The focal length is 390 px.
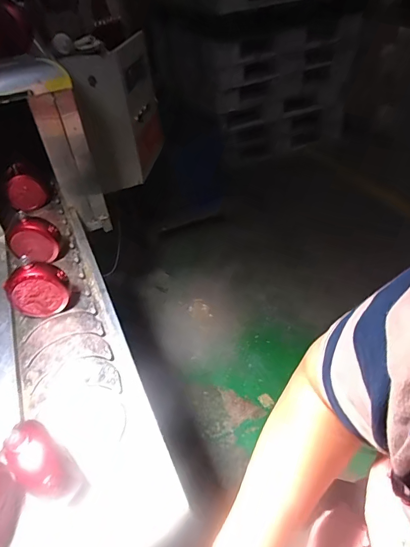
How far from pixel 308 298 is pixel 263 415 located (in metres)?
0.749

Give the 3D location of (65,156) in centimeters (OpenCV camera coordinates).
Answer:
(-42.4, -35.6, 118.5)

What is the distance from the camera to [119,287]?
1.817 metres

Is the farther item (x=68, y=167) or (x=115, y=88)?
(x=115, y=88)

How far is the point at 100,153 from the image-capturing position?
4.971ft

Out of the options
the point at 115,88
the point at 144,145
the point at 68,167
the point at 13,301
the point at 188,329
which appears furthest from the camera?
the point at 188,329

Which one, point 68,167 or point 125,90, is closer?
point 68,167

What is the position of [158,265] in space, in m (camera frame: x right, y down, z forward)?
(-0.246, -0.041, 2.060)

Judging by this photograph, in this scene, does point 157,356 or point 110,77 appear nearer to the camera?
point 110,77

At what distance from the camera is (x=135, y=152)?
5.062 ft

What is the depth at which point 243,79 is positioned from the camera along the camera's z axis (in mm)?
2578

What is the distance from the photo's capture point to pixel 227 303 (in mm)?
1965

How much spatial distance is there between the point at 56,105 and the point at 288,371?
3.928ft

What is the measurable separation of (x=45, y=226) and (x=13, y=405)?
48.1cm

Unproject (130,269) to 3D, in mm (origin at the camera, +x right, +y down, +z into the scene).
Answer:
(-381, -21, 1965)

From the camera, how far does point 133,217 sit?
217.3cm

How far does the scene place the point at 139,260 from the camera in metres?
1.991

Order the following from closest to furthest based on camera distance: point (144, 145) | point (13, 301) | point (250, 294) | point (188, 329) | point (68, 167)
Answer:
point (13, 301) → point (68, 167) → point (144, 145) → point (188, 329) → point (250, 294)

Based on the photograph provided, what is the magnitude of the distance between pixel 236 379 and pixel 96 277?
0.765 metres

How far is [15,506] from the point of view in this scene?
1.878 feet

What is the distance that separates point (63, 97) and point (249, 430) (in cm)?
121.0

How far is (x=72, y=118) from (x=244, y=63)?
5.558ft

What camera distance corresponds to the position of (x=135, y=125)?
1498 millimetres
